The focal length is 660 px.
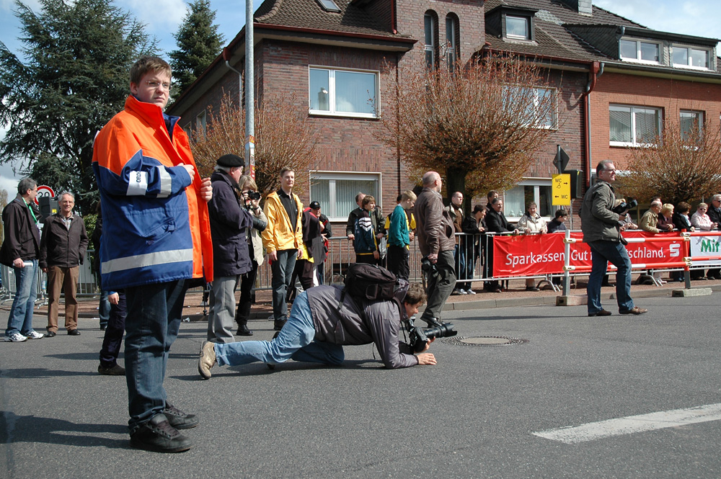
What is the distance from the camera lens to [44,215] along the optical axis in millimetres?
16156

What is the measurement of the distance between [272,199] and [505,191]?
1545 cm

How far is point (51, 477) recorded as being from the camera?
3.10 metres

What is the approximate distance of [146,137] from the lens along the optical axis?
3578 mm

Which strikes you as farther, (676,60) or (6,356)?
(676,60)

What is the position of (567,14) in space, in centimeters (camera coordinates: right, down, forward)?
(941, -1024, 2975)

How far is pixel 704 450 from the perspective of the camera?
3.37 m

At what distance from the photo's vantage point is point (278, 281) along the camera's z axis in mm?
8297

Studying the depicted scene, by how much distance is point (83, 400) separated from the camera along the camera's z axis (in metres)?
4.69

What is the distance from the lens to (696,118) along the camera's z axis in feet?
86.7

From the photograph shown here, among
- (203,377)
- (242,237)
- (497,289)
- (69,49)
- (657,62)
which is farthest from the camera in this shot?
(69,49)

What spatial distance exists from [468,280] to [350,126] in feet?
29.4

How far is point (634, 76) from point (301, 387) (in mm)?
24382

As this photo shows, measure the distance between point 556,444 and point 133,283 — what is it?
2399mm

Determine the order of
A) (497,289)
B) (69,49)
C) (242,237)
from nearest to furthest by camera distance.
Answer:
(242,237)
(497,289)
(69,49)

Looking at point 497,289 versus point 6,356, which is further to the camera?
point 497,289

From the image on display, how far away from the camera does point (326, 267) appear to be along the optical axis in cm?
1650

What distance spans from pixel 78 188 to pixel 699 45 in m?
31.1

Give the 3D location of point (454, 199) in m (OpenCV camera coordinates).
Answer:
(1.83, -0.77, 12.72)

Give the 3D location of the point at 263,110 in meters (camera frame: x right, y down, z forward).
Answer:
(-2.64, -3.52, 17.88)

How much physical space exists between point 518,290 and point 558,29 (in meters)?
17.0

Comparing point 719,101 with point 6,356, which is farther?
point 719,101

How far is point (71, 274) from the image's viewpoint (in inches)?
362
